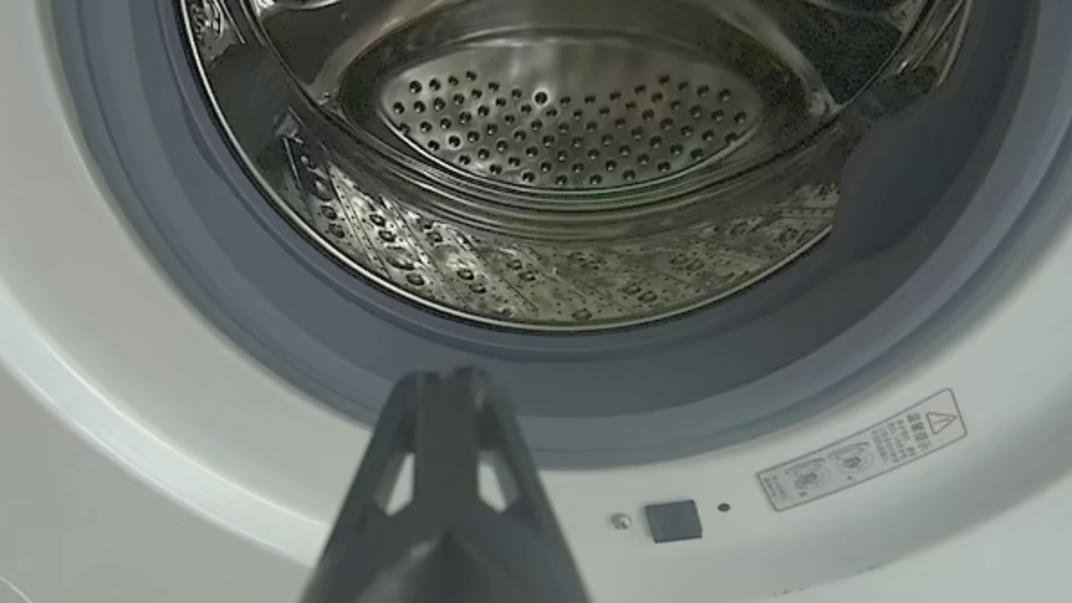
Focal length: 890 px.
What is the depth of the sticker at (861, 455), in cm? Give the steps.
Real size ≈ 8.2 cm
Endpoints: (769, 497), (960, 411)
Size in pixels = √((960 - 769)² + (497 - 411)²) = 209 px
Distance from the camera = focal length × real size / size in pixels = 890 × 8.2 / 209 = 34.9 cm
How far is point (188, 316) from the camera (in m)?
0.372
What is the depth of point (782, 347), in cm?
35.2
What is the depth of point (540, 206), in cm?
75.6
